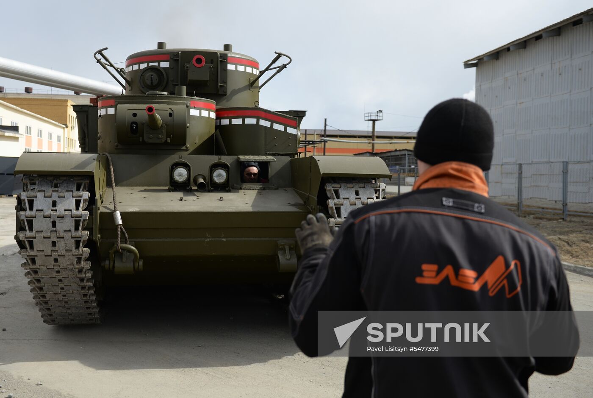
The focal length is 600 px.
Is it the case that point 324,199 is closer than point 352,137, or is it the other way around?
point 324,199

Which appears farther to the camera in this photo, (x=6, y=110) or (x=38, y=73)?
(x=6, y=110)

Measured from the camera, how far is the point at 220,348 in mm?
5445

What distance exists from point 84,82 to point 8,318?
25.3 feet

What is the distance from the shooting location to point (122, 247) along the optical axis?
5.23 m

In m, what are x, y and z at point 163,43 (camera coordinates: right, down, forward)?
(-1.80, -2.11, 8.16)

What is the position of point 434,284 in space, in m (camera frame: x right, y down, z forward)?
(0.40, 0.25, 1.74)

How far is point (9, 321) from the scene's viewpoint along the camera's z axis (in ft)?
20.7

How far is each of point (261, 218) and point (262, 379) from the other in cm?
150

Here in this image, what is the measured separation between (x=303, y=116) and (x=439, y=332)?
689 cm

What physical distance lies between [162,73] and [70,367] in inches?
167

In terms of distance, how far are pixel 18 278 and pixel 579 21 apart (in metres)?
15.5

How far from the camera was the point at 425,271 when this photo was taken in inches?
68.3

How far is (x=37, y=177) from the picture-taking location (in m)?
5.34

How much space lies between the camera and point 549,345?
1.96m

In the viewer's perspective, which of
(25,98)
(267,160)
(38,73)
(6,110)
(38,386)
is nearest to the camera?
(38,386)

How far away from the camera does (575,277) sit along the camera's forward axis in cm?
927

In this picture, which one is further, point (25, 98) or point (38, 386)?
point (25, 98)

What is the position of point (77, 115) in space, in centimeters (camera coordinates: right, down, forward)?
(-295, -112, 807)

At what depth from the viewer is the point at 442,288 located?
1.74 meters

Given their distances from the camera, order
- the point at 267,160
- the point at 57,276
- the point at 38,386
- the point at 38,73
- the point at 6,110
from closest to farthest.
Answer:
the point at 38,386 < the point at 57,276 < the point at 267,160 < the point at 38,73 < the point at 6,110

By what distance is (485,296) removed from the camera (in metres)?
1.74

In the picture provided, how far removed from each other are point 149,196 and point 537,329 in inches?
178
